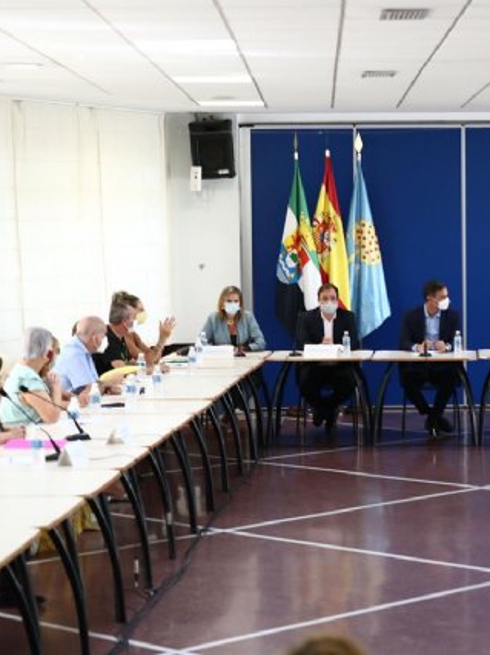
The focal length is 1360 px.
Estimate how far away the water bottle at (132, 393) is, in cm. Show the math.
Edges: (132, 374), (130, 408)
Actual size across the line of sight ≈ 20.4 cm
Size in pixels = √((132 - 130)² + (408 - 374)²) = 34 px
Distance = focal length · actual size / size in pixels = 1360 · 20.4 / 34 = 816.0 cm
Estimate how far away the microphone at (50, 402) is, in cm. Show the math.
Edges: (23, 386), (83, 440)
Actual size across the line of sight ≈ 40.0 cm
Size in pixels = √((83 - 23)² + (440 - 386)²) = 81 px
Distance = focal length · actual size / size in pixels = 1360 · 40.0 / 81 = 671.6 cm
